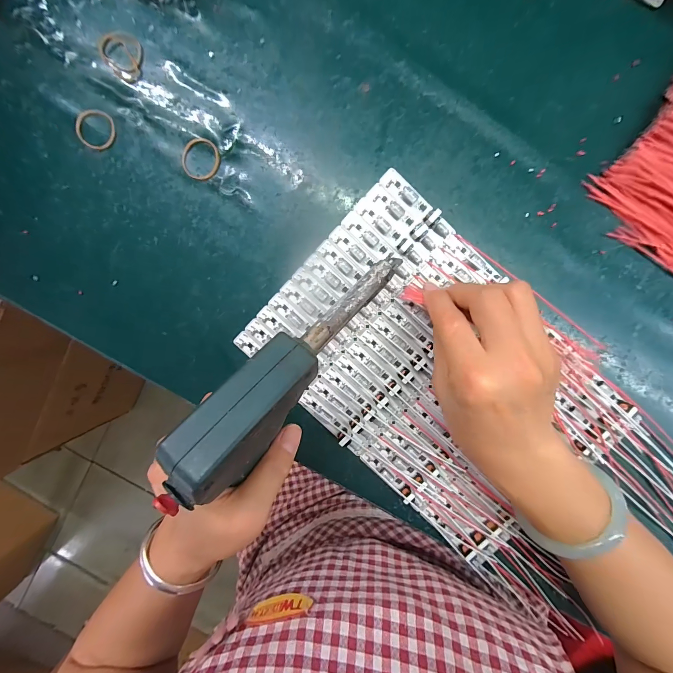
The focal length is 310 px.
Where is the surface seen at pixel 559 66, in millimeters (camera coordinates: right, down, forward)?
(169, -204, 236)

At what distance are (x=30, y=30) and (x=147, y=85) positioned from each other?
0.318 ft

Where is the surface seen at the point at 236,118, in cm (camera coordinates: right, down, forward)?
(-8.0, -17.4, 24.9)

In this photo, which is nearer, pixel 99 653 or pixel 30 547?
pixel 99 653

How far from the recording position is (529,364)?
171 millimetres

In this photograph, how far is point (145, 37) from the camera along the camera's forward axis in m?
0.247

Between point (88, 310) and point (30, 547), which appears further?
point (30, 547)

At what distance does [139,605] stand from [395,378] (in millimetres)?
280

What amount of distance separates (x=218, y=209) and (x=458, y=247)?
0.200m

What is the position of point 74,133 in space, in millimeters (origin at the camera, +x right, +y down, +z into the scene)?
(-213, -165, 254)

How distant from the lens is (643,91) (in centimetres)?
23.5

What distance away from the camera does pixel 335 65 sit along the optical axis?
243 millimetres

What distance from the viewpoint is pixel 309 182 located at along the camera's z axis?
25.4 centimetres

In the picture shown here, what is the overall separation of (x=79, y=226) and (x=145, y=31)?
0.536 ft

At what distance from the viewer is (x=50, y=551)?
1.161 meters

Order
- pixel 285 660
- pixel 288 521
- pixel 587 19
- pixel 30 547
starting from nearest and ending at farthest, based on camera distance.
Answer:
pixel 285 660 → pixel 587 19 → pixel 288 521 → pixel 30 547

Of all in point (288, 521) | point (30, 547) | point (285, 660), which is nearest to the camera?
point (285, 660)

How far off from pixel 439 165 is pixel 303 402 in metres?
0.225

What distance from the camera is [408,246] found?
246 millimetres

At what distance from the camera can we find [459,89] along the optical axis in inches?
9.44

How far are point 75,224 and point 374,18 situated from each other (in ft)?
0.958

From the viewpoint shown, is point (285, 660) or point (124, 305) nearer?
point (285, 660)

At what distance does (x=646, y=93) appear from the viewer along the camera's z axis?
0.235m
